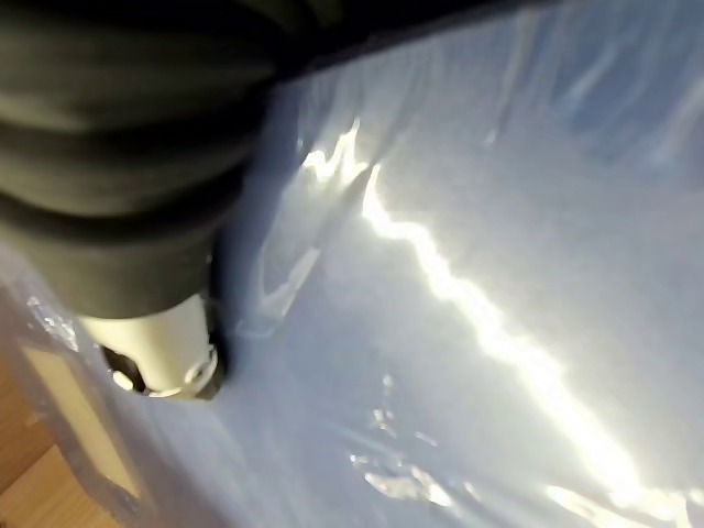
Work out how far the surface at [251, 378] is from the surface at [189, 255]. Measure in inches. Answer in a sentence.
A straight line from the surface at [251, 378] to the surface at [189, 255] would be 2.4 inches long.
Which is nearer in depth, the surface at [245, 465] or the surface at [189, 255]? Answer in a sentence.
Out of the surface at [245, 465] and the surface at [189, 255], closest to the camera is the surface at [189, 255].
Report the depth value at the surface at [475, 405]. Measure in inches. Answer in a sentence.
The surface at [475, 405] has a depth from the camera of 3.4 inches.
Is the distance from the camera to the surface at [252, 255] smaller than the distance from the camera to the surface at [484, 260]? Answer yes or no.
No.
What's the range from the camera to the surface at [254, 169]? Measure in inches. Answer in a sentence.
Looking through the camera, the surface at [254, 169] is about 3.4 inches away.
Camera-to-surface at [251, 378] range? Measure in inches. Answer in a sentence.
Relative to the camera, the surface at [251, 378] sits at a depth of 5.1 inches.
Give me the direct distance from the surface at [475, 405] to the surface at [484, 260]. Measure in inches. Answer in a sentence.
The Euclidean distance from the surface at [475, 405] to the surface at [484, 260] measures 1.5 inches.
